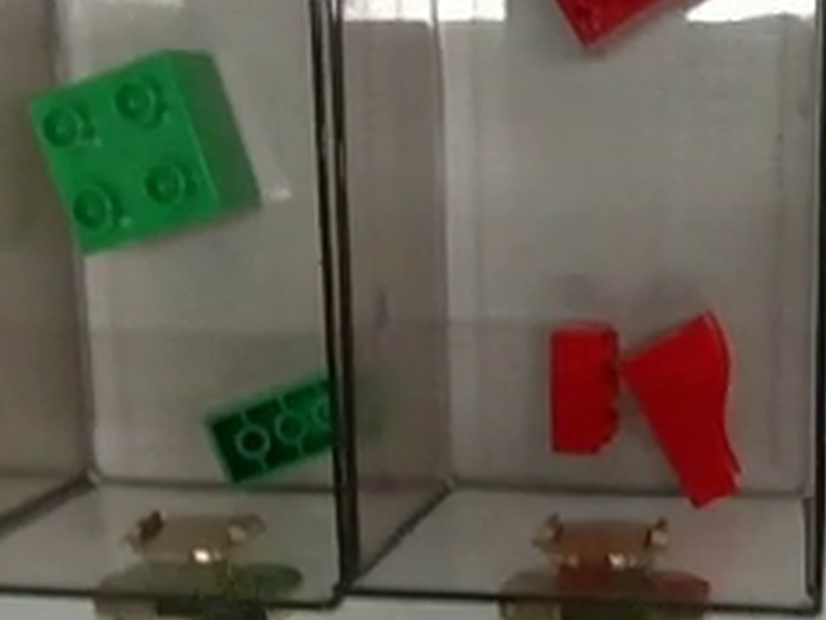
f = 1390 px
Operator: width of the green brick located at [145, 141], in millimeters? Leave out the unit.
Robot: 35
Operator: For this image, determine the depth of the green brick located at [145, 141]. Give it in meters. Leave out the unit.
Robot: 0.262
